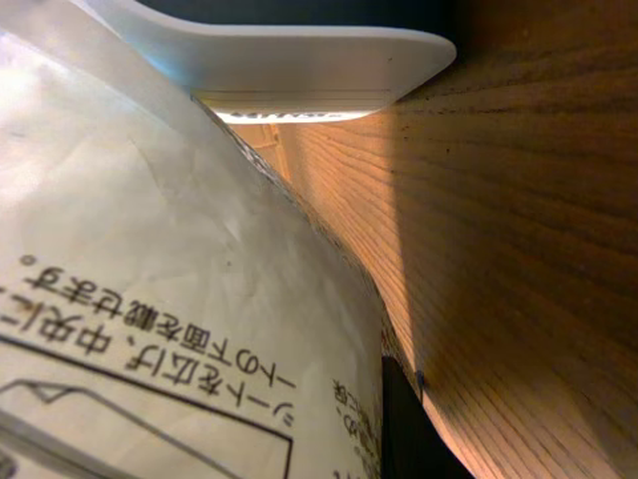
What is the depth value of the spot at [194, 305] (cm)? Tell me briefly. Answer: Depth: 6.0 centimeters.
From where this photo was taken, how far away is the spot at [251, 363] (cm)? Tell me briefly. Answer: Roughly 6.0 centimeters.
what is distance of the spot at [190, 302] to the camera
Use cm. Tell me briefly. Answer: That's 6.0 centimeters.
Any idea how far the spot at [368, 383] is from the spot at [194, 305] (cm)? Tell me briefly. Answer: Roughly 3.2 centimeters in a straight line.
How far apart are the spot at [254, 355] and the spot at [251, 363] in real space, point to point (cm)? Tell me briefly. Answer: My estimate is 0.1 centimeters.
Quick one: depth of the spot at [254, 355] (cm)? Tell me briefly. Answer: 6.1 centimeters from the camera.
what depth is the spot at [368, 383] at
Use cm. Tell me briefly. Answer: Close to 7.2 centimeters.
